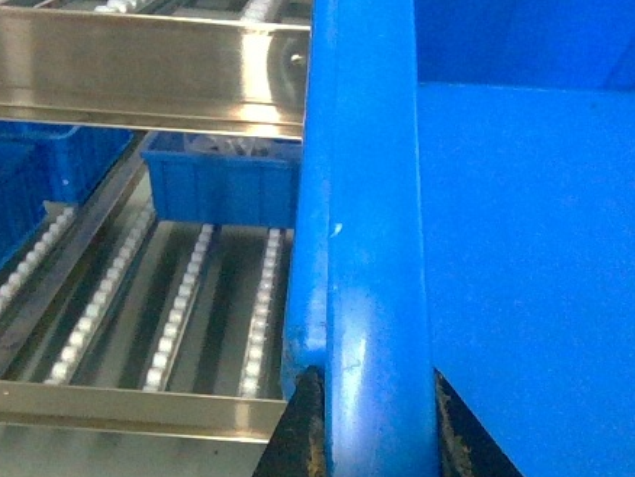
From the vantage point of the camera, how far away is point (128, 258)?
1.120 meters

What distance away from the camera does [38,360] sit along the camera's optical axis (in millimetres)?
949

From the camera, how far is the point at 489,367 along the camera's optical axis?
0.799ft

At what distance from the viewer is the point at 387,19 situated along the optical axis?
0.119 m

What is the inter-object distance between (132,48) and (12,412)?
61.2 centimetres

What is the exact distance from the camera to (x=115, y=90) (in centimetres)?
52.6

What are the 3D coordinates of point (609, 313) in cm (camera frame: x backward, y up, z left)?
(-26.4, -3.4, -13.3)

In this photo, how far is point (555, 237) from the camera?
0.280 metres

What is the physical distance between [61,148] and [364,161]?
4.156 ft

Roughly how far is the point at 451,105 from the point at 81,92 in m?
0.362

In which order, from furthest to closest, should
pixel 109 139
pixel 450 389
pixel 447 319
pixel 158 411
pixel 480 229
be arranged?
pixel 109 139 > pixel 158 411 > pixel 480 229 > pixel 447 319 > pixel 450 389

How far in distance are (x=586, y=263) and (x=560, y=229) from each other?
0.065 feet

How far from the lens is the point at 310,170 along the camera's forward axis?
10.3 cm

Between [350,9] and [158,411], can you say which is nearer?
[350,9]

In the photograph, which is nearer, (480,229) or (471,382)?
(471,382)

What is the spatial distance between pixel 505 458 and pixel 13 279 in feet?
3.854

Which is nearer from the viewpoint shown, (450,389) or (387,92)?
(450,389)

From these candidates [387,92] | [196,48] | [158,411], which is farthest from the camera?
[158,411]

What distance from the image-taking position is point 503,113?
12.38 inches

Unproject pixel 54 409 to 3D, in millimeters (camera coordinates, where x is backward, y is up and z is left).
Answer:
(-839, -249, 383)

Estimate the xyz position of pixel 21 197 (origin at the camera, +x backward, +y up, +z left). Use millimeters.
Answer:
(-1151, 81, 586)

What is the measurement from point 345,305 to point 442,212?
0.193 m

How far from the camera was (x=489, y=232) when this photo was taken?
0.280 metres
